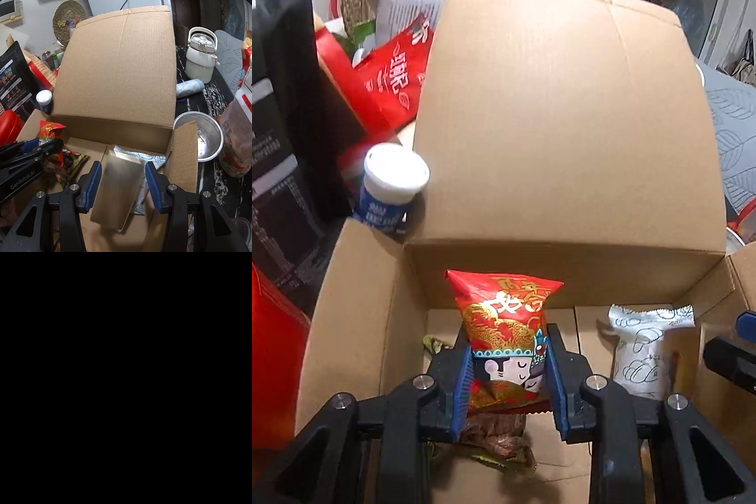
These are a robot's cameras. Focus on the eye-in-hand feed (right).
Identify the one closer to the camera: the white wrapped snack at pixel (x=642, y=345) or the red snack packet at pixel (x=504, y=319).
the red snack packet
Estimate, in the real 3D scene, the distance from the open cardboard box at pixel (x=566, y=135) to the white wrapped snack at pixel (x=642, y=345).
15.0 cm
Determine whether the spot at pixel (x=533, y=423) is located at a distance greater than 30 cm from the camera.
nope
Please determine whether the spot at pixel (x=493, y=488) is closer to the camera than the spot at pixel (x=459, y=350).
nope
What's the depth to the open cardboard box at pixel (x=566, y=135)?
15.3 cm
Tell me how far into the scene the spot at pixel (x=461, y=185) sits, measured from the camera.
14.7 cm
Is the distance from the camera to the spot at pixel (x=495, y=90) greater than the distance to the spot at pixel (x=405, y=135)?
nope
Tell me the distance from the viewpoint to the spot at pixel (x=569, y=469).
14.6 cm
